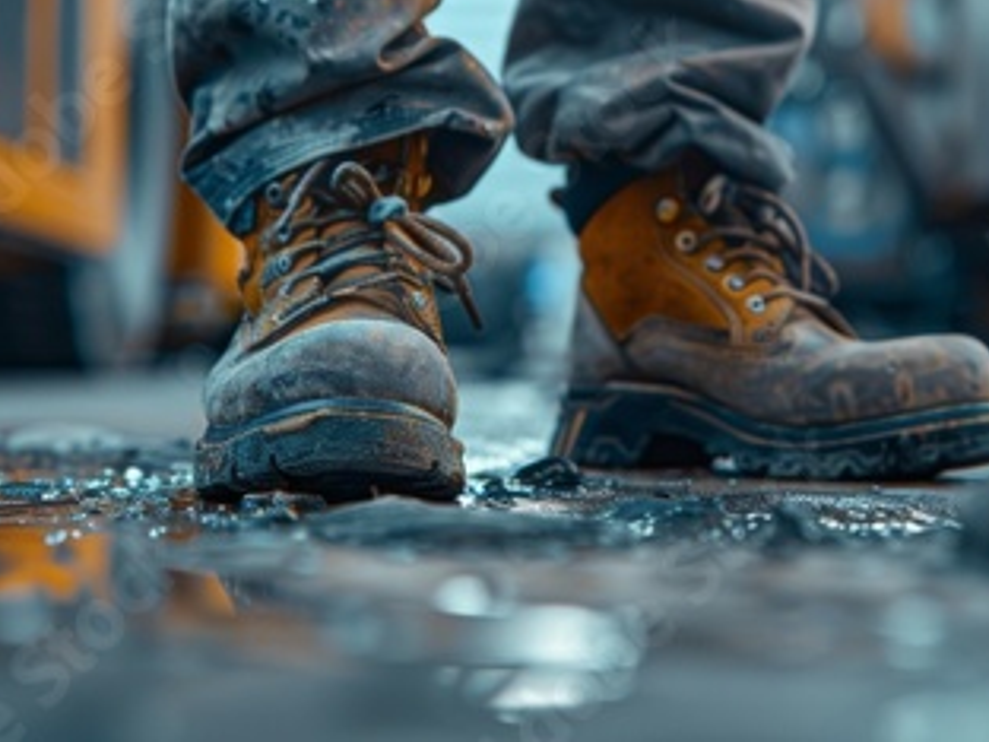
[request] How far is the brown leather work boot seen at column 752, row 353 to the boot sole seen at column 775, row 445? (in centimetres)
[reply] 5 cm
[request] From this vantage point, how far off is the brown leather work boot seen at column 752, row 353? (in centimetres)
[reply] 168 cm
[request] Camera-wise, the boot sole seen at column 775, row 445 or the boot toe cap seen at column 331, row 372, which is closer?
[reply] the boot toe cap
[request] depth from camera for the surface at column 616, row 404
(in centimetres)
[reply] 172 cm
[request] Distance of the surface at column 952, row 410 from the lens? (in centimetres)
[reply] 165 cm
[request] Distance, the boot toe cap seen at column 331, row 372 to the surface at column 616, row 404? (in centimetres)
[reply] 33 cm
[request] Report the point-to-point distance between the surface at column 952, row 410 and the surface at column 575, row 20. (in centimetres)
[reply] 29 cm
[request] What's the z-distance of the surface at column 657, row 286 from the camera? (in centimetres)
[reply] 171 cm
